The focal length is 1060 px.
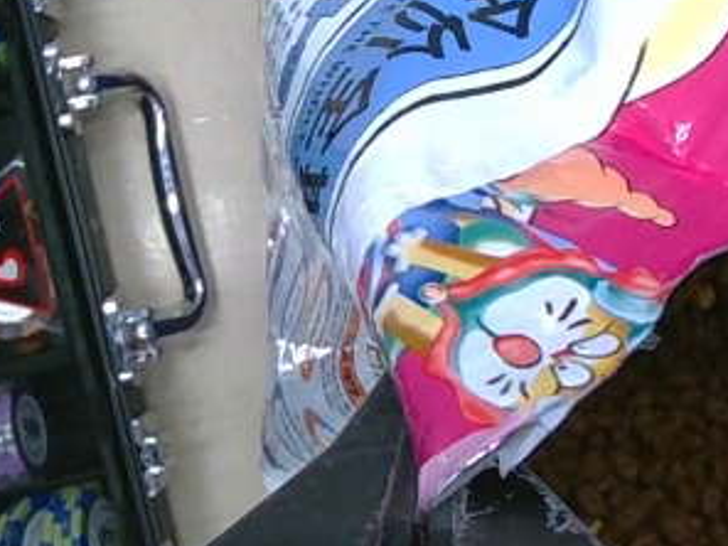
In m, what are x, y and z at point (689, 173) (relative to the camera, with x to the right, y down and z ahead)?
(0.038, -0.011, 0.118)

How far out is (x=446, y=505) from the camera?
0.314 feet

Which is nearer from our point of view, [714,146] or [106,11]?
[714,146]

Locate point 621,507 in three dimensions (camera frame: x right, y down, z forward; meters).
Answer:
(0.080, 0.072, 0.324)

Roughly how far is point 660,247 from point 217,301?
1.090 feet

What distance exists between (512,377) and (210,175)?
1.102 ft

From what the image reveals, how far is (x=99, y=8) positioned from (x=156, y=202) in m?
0.08

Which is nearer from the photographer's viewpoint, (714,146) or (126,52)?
(714,146)

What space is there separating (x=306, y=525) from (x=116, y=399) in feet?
1.05

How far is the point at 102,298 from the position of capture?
0.40 metres

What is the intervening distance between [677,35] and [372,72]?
0.125ft

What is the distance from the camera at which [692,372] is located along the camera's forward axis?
1.071 feet

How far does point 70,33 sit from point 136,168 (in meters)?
0.06

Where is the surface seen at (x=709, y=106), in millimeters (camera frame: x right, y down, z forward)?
(41, -19, 120)

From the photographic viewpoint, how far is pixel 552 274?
0.11m

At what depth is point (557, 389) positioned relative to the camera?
10.7 centimetres

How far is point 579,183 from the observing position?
0.392 ft

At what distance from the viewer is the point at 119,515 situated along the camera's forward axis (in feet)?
1.33

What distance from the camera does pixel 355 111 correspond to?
0.13 metres

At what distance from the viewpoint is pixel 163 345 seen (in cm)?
43.5
